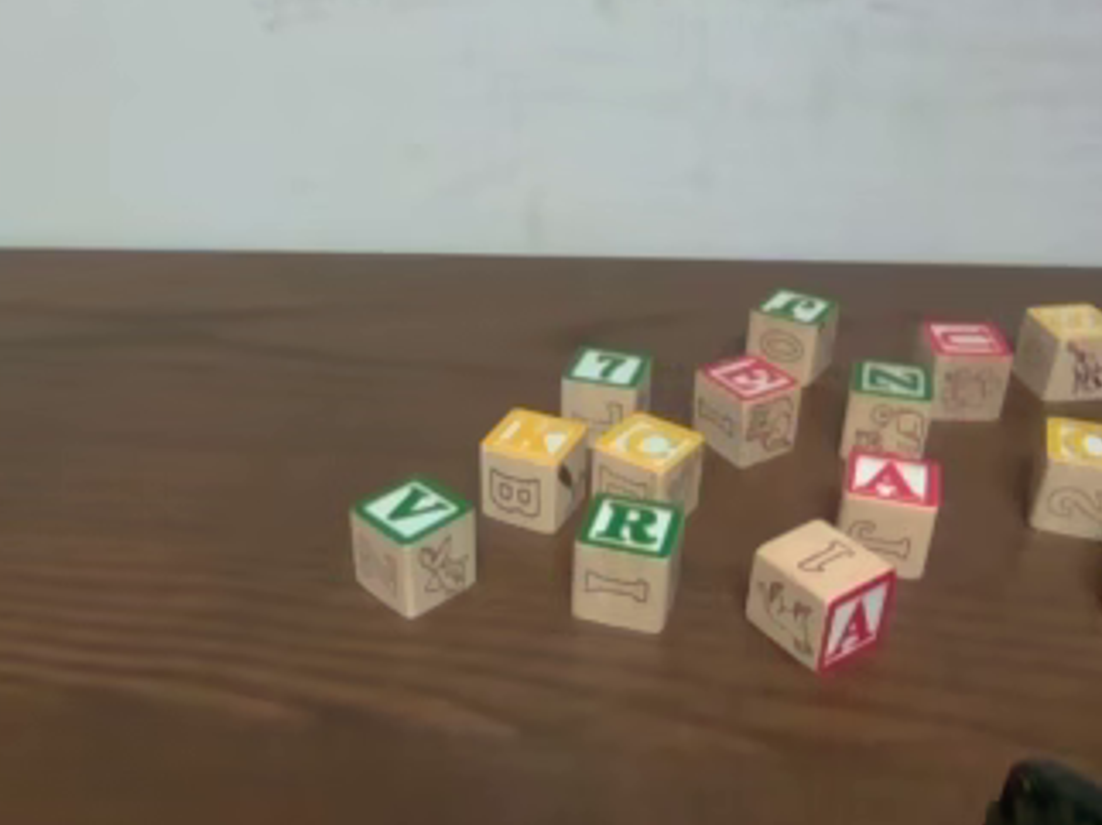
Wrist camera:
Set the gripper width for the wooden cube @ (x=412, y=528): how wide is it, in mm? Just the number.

43

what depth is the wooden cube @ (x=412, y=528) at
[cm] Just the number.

35.4

